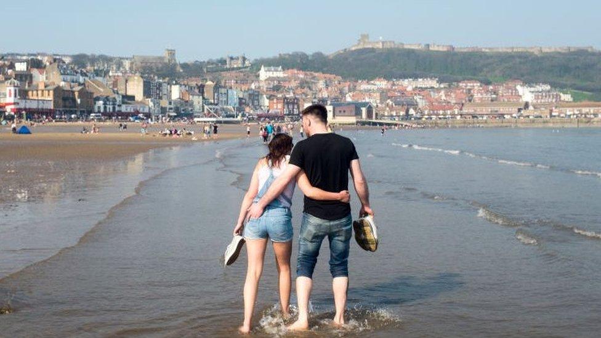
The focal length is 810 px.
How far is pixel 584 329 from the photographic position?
614 centimetres

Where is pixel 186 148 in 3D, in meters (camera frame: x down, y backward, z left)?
(-1.12, -43.25, 6.09)

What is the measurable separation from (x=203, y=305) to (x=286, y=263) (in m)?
1.20

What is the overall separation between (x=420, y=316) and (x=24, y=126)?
61224mm

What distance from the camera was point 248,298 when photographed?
19.2ft

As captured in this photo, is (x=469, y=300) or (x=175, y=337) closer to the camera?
(x=175, y=337)

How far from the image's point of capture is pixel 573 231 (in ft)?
38.0

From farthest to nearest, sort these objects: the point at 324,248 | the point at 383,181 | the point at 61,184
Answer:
1. the point at 383,181
2. the point at 61,184
3. the point at 324,248

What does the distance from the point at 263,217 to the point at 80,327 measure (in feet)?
5.41

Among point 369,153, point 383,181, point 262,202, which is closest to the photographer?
point 262,202

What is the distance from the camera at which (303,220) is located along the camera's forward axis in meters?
5.80

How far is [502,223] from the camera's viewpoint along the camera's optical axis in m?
12.4

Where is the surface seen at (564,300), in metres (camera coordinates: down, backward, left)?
(1.15, -7.06, -2.30)

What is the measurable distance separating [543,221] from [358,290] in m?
6.33

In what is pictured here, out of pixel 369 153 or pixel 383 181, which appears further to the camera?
pixel 369 153

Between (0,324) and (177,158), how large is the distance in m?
26.3

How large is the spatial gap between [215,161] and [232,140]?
93.3ft

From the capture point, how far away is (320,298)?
23.2 feet

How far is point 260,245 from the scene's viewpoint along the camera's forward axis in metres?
5.76

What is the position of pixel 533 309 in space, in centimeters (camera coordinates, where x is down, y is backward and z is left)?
(117, -673, -193)

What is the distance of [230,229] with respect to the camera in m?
11.2

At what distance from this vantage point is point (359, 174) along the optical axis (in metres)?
5.70

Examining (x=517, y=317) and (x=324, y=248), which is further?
(x=324, y=248)
